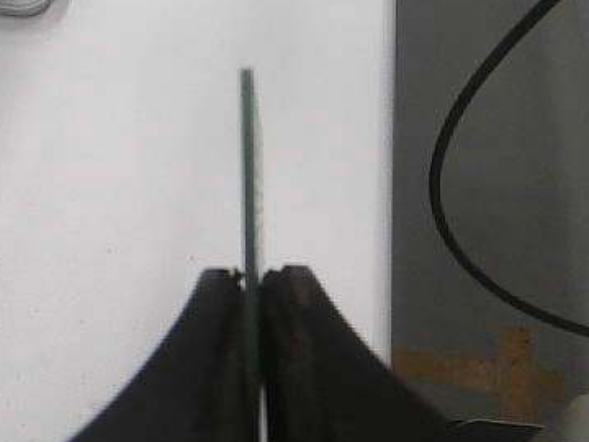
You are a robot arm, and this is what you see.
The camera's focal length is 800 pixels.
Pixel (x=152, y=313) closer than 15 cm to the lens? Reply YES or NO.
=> NO
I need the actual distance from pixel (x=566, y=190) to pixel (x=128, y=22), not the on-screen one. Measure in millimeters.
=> Best guess: 928 mm.
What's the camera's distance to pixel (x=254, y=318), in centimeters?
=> About 11.7 cm from the camera.
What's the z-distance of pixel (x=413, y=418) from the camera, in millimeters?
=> 82 mm, roughly.
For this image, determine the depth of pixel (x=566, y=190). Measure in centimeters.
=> Roughly 120.5 cm.
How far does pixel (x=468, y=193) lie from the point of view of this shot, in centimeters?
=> I'd estimate 119.9 cm.
